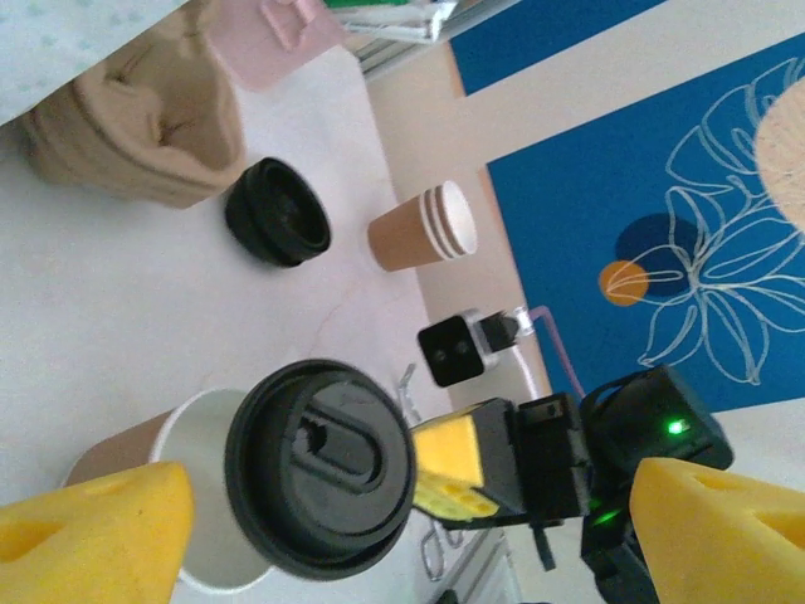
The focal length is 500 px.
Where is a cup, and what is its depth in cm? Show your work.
Pixel: (429, 229)
Opposite edges: (369, 245), (471, 214)
Size in pixels = sqrt((471 - 369)**2 + (245 - 214)**2) = 107 px
True size ~ 12.6 cm
Distance = focal length * true size / size in pixels = 500 * 12.6 / 107 = 58.9 cm
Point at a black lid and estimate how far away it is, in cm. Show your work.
Pixel: (320, 466)
Opposite edges: (320, 360), (320, 578)
Size in pixels = 578 - 360 = 218 px
True size ~ 8.3 cm
Distance = focal length * true size / size in pixels = 500 * 8.3 / 218 = 19.0 cm
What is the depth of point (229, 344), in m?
0.363
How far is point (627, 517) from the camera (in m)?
0.322
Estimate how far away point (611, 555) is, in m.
0.311
